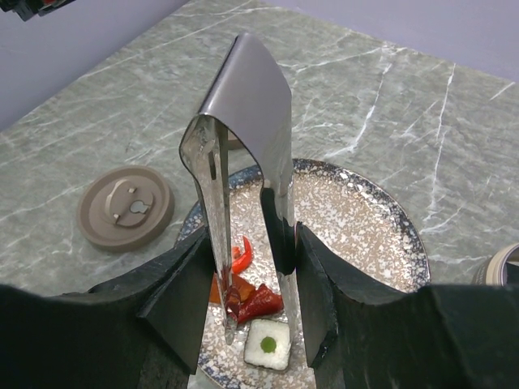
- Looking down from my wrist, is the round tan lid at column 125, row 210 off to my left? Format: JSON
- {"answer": true}
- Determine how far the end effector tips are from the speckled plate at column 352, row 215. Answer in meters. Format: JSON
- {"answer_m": 0.254}
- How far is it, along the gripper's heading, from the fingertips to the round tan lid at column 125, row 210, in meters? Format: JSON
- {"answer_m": 0.148}
